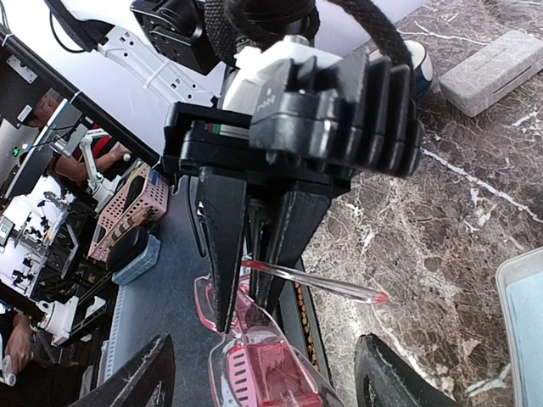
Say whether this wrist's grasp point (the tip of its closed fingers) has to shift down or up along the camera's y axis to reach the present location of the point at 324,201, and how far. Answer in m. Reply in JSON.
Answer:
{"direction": "up", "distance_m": 0.053}

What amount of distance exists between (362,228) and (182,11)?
0.893 ft

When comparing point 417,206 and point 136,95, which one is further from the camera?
point 136,95

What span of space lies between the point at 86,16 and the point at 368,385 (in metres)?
0.41

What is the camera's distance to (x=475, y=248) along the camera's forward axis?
210 mm

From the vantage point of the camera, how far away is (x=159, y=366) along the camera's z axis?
8.0cm

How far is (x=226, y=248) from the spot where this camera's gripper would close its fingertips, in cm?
4.8

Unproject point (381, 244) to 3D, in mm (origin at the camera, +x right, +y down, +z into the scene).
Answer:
(122, 42, 283)

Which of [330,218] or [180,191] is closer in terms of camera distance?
[330,218]

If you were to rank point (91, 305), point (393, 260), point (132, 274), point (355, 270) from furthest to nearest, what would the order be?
point (91, 305) → point (132, 274) → point (355, 270) → point (393, 260)

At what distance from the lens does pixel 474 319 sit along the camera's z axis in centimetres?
18.0

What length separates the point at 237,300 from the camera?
0.453 feet

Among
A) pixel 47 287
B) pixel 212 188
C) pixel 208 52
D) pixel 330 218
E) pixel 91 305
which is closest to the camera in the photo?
pixel 212 188

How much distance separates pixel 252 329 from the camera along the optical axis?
0.12 metres

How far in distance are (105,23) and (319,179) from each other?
1.258ft

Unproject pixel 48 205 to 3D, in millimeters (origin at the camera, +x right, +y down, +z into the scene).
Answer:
(-2379, 15, 2621)

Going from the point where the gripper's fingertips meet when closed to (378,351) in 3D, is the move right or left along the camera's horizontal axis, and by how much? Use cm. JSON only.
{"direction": "right", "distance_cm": 3.5}

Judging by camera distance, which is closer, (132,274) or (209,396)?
(209,396)

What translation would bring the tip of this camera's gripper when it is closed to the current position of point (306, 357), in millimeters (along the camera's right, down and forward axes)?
(43, 102, 169)

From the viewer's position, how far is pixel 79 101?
0.58 m

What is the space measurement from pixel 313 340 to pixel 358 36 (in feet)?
2.01

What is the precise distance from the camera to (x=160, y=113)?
66.1cm

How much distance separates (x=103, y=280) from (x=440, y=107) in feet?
2.75

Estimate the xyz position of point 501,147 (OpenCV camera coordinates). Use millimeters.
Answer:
(254, -61, 235)

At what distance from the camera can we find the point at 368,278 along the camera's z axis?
0.27 metres

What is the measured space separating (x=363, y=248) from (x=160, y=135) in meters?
0.59

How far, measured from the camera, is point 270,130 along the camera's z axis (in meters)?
0.06
